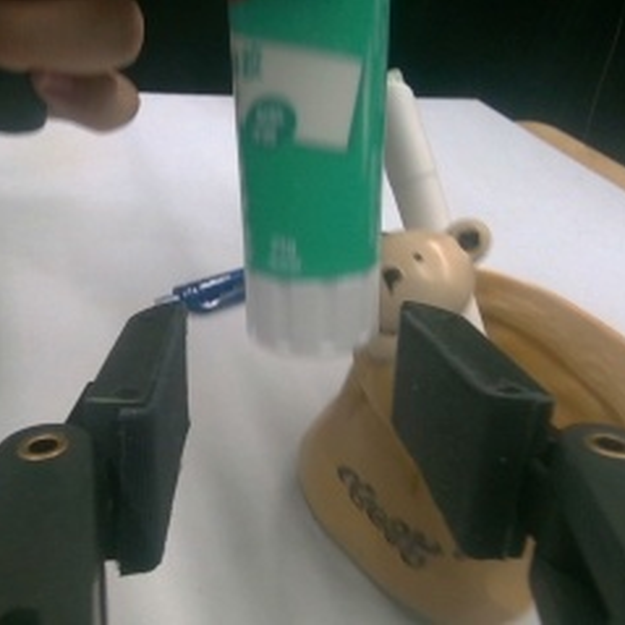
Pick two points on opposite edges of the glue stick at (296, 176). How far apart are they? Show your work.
Real size: about 2.6 cm
Edge pixels: (241, 176), (380, 176)
Size in the image = 380 - 241 = 139 px
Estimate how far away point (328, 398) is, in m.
0.229
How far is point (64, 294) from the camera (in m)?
0.259
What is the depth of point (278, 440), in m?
0.209
